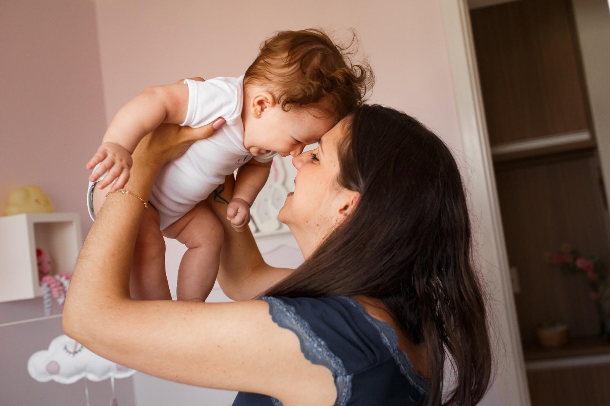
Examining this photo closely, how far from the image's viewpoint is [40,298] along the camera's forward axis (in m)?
2.27

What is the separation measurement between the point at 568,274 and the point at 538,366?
1.95ft

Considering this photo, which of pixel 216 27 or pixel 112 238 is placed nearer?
pixel 112 238

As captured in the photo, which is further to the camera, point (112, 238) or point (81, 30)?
point (81, 30)

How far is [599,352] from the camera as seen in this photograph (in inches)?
101

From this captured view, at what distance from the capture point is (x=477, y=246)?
7.02ft

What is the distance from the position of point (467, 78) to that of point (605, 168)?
40.0 inches

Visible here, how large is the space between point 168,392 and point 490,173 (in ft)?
6.10

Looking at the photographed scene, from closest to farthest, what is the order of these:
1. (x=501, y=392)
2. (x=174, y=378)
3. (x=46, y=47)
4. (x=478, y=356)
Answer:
(x=174, y=378) → (x=478, y=356) → (x=501, y=392) → (x=46, y=47)

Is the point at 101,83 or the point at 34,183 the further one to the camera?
the point at 101,83

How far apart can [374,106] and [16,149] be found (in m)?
1.90

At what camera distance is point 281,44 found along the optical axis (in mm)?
1142

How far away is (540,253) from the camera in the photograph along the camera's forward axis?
2.98m

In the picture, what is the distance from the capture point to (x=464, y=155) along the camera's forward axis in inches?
86.0

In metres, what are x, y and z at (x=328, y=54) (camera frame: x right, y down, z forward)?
(0.05, -0.33, 1.17)

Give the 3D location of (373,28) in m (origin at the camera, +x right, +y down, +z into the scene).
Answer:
(0.31, -0.79, 2.38)

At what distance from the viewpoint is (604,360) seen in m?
2.57

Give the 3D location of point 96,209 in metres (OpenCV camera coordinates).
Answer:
(-0.41, 0.01, 1.02)

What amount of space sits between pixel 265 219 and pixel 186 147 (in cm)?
139

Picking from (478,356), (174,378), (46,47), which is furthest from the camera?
(46,47)

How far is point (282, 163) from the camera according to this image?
2428mm

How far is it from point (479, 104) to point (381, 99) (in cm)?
42

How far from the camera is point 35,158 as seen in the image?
237 cm
